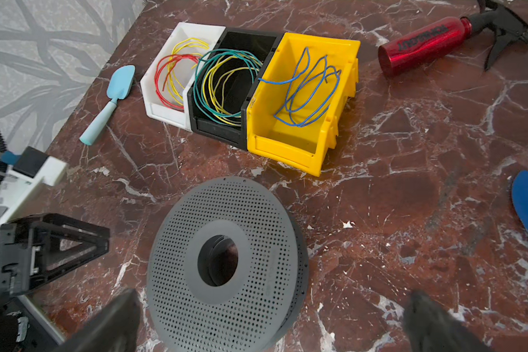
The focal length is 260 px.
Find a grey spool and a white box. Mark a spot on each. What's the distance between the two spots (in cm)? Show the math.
Grey spool: pixel (216, 321), depth ~ 29.2 cm
White box: pixel (209, 33), depth ~ 50.0 cm
Offset across the image ~ 38.5 cm
Depth offset = 50.0 - 29.2 = 20.8 cm
Total distance = sqrt(offset across the image**2 + depth offset**2) = sqrt(38.5**2 + 20.8**2) = 43.8 cm
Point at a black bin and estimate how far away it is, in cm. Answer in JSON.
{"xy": [245, 40], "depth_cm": 46.5}
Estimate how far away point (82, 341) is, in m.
0.070
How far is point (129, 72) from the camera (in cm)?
62.7
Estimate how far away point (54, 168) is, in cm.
33.5
